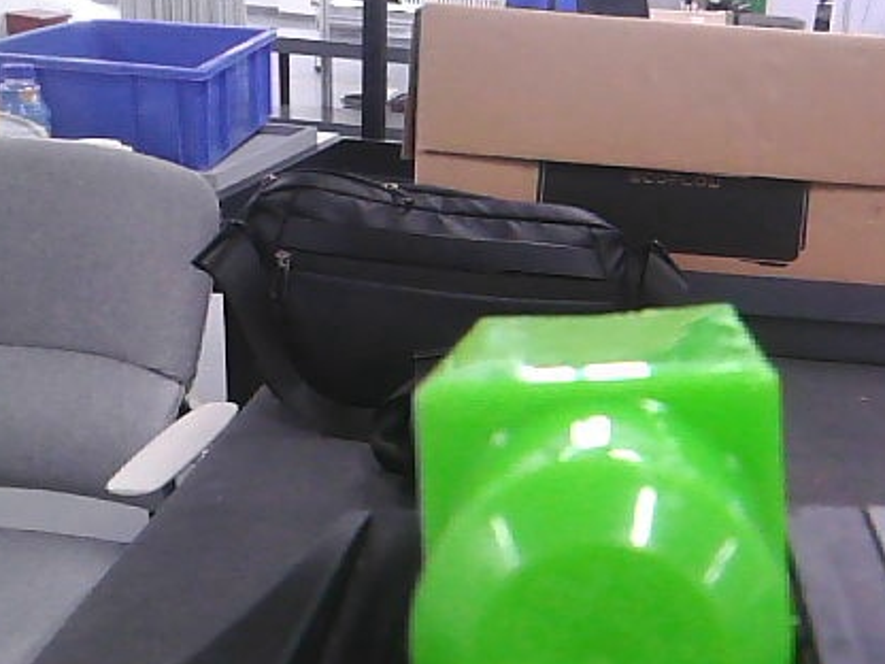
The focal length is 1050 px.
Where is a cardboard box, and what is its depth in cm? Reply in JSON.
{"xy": [679, 126], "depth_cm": 89.9}
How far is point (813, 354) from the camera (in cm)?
93.3
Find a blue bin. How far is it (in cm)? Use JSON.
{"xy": [124, 84], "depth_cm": 142.6}
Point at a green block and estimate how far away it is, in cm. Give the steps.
Location: (600, 452)
Endpoints: (422, 571), (788, 571)
Size in the image = 788 - 422 = 366 px
Actual size ≈ 2.8 cm
Depth = focal length * actual size / size in the image = 1050 * 2.8 / 366 = 8.0 cm
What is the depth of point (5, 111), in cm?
132.7
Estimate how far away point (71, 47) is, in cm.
166.6
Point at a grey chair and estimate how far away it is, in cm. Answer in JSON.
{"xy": [52, 305], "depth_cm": 117.7}
